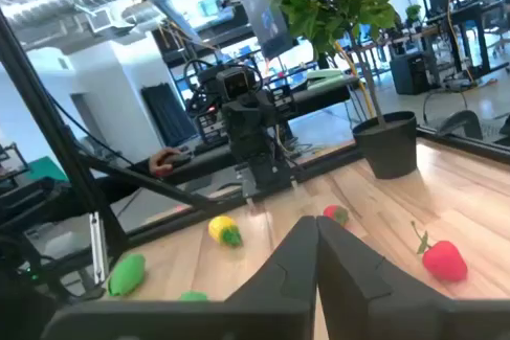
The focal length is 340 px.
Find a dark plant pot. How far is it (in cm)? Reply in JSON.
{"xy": [386, 143], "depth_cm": 58.9}
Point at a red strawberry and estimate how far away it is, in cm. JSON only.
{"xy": [444, 264], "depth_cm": 34.5}
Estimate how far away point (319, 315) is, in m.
0.365
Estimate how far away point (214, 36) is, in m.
5.452
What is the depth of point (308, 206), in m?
0.644
